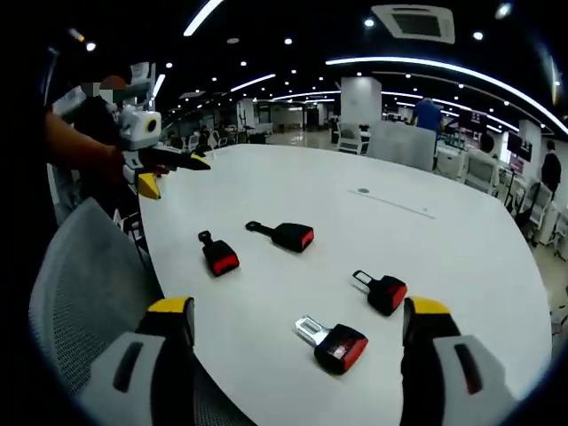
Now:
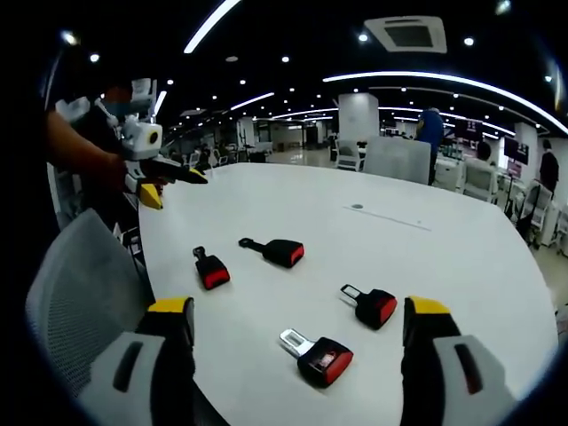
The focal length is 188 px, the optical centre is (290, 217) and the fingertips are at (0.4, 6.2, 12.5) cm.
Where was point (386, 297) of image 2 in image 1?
[397, 284]
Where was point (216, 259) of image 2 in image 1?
[224, 244]
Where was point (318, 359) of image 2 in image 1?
[335, 347]
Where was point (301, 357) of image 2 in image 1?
[318, 345]
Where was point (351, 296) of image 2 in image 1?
[363, 282]
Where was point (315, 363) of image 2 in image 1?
[333, 351]
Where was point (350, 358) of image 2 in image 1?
[364, 345]
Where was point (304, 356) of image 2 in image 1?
[322, 344]
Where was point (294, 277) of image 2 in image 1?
[304, 262]
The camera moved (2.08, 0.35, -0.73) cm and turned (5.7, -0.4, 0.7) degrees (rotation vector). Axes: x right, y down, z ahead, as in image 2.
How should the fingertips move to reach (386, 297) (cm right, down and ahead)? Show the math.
Match in image 1: (397, 284)
Lens distortion: too large to triangulate
Estimated depth ≈ 21.2 cm
Right of the camera ≈ 12.9 cm
Down from the camera ≈ 10.8 cm
From the fingertips = (right, down, depth) − fingertips = (12.9, 10.8, 21.2) − (0.4, 6.2, 12.5) = (12.5, 4.6, 8.7) cm
If I closed now, would that point be between the fingertips? no
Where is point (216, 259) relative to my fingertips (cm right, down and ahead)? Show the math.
Match in image 1: (224, 244)
Lens distortion: small
Without the rotation = (224, 244) rotated by (-5.7, 0.4, -0.7) degrees = (225, 264)
Disparity in x = 225 − 216 = 9 px, too small to triangulate
Estimated depth ≈ 32.7 cm
Right of the camera ≈ -14.0 cm
Down from the camera ≈ 7.9 cm
From the fingertips = (right, down, depth) − fingertips = (-14.0, 7.9, 32.7) − (0.4, 6.2, 12.5) = (-14.4, 1.7, 20.2) cm
If I closed now, would that point be between the fingertips? no
